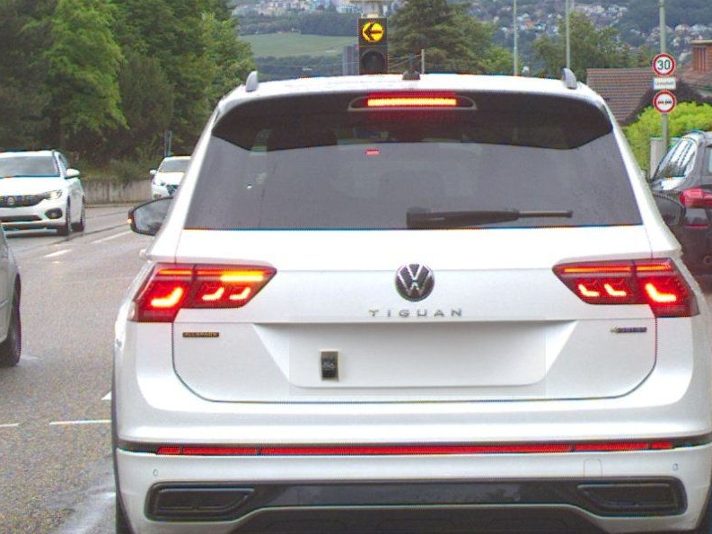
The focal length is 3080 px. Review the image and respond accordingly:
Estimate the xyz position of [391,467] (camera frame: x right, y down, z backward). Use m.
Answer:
(0.10, 0.55, -8.55)

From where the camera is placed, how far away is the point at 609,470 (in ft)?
28.3

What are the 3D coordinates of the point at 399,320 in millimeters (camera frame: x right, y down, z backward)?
(123, 148, -8587)

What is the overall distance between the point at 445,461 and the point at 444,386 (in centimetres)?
22

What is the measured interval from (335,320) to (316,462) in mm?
395

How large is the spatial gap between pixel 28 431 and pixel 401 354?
7.57m

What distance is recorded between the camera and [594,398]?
8.66 m

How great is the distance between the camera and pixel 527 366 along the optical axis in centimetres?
869

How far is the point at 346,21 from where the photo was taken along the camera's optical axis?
40.5 m

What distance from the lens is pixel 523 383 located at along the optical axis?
8.65m

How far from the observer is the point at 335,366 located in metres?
8.65

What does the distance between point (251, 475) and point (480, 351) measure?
0.73 m

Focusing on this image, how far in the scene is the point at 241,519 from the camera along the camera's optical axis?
8.56m

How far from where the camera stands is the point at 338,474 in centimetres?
857

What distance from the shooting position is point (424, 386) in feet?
28.3

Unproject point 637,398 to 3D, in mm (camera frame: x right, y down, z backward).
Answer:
(794, 368, -8675)
